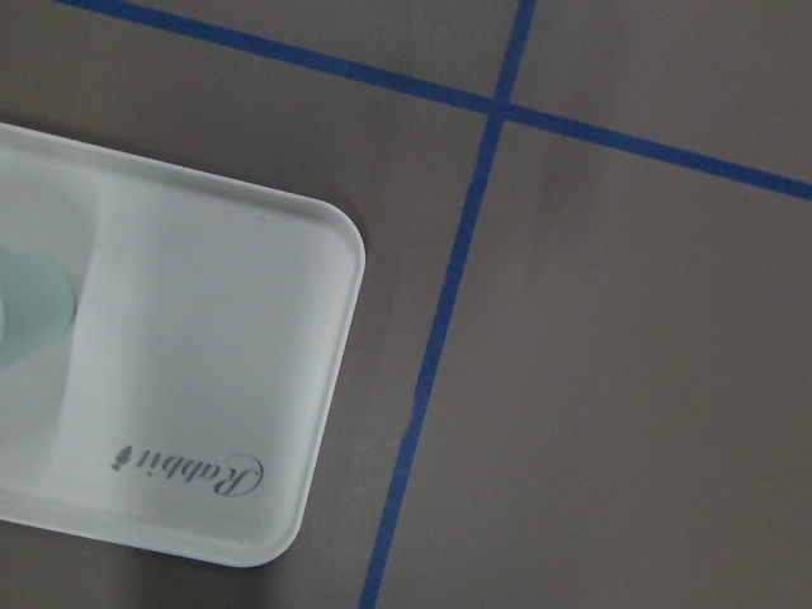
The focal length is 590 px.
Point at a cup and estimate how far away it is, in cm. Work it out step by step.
Pixel: (41, 278)
Edge pixels: (37, 254), (37, 350)
Size in pixels = 350 - 254 = 96 px
True size ≈ 5.5 cm
Depth = focal length · true size / size in pixels = 590 · 5.5 / 96 = 33.8 cm
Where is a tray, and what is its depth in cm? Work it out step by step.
Pixel: (161, 430)
Edge pixels: (98, 538), (188, 168)
Size in pixels = √((188 - 98)² + (538 - 168)²) = 381 px
True size ≈ 22.7 cm
Depth = focal length · true size / size in pixels = 590 · 22.7 / 381 = 35.2 cm
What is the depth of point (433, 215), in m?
0.352
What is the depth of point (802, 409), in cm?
37.5
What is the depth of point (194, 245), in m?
0.342
